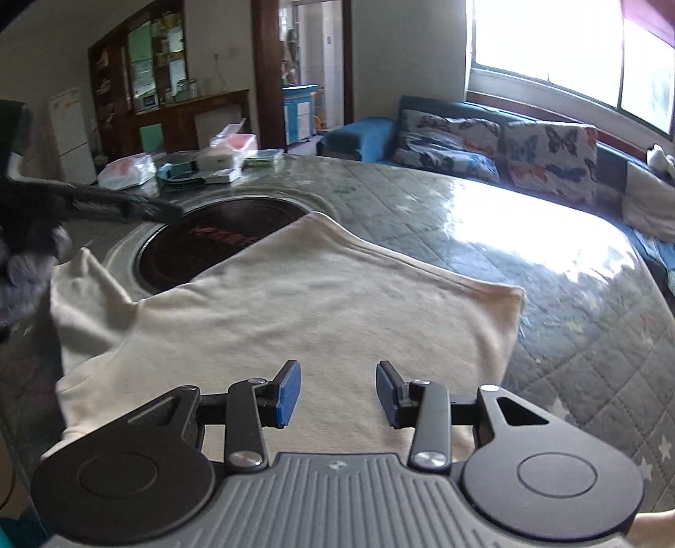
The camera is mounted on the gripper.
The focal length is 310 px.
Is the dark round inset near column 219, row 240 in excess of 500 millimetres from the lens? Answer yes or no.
no
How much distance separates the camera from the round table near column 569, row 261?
318 millimetres
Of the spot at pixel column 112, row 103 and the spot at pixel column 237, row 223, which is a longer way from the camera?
the spot at pixel column 112, row 103
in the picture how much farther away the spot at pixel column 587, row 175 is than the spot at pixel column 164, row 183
789 millimetres
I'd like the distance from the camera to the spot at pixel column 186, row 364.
211 millimetres
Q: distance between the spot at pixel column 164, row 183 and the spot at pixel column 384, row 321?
518 millimetres
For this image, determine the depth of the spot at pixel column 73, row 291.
283 millimetres
